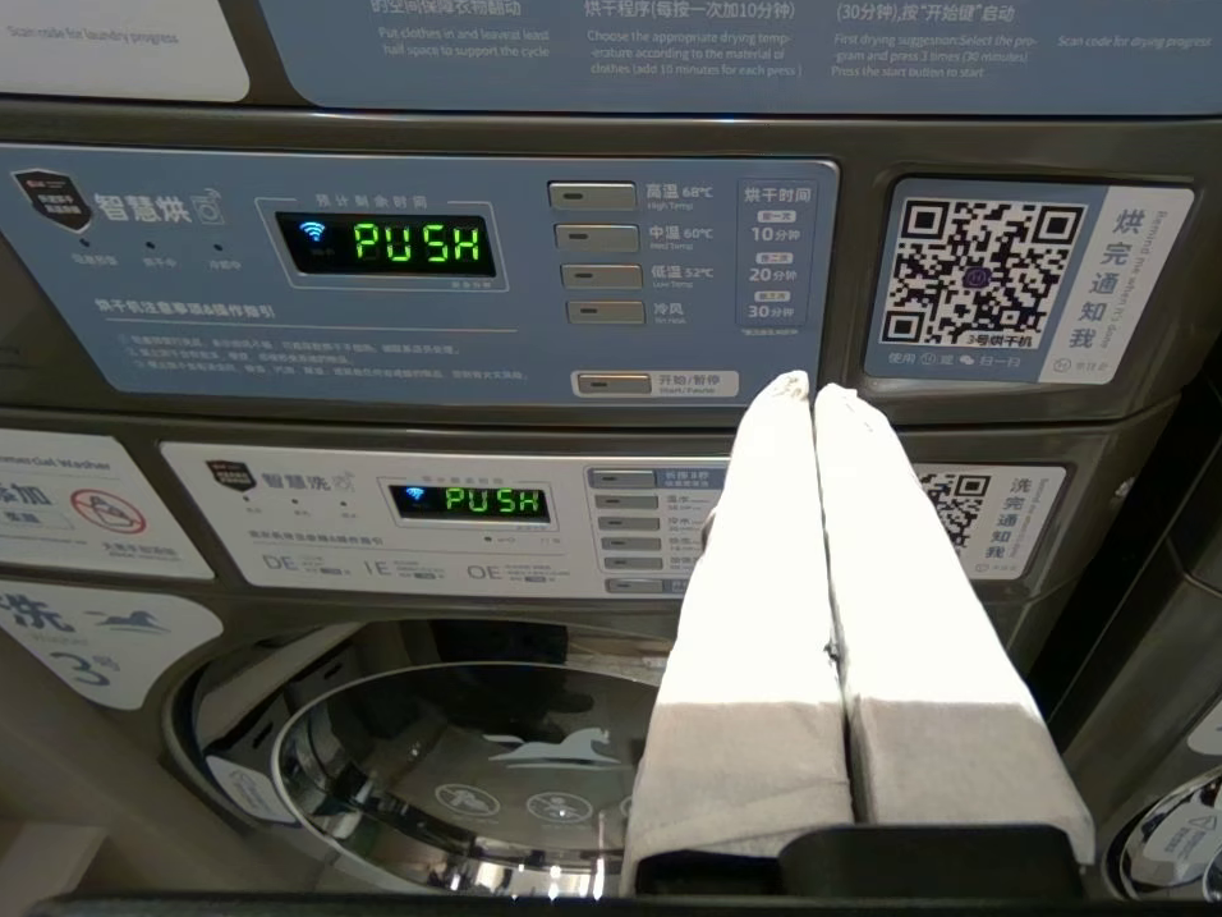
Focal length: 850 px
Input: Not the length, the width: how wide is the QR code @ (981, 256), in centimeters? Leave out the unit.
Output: 6.1
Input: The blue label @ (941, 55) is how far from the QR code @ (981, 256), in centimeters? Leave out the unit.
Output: 7.5
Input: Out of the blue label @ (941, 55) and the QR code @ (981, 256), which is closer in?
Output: blue label
